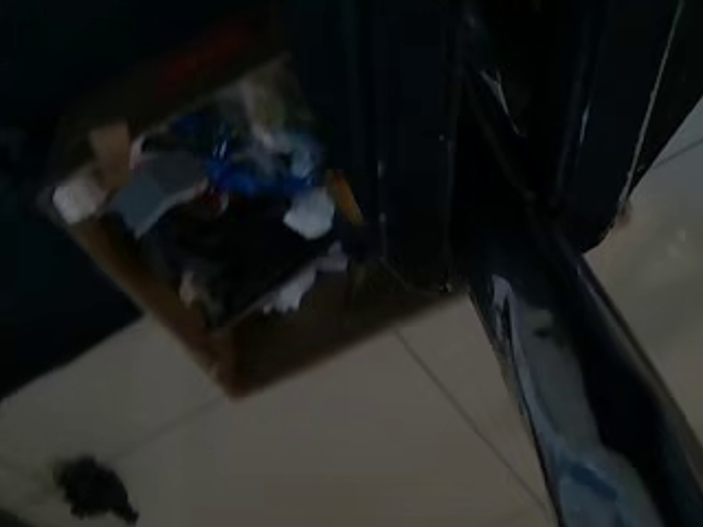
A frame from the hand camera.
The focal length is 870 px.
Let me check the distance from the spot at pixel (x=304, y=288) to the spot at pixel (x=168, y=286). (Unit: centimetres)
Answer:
11.2 cm
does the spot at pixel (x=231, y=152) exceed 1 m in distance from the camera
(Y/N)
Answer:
N
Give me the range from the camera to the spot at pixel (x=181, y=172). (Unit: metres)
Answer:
0.623 m
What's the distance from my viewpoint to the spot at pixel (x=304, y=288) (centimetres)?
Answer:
73.1 cm
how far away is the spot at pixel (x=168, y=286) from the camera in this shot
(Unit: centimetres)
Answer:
68.8 cm
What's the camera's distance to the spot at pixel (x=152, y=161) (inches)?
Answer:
24.5 in
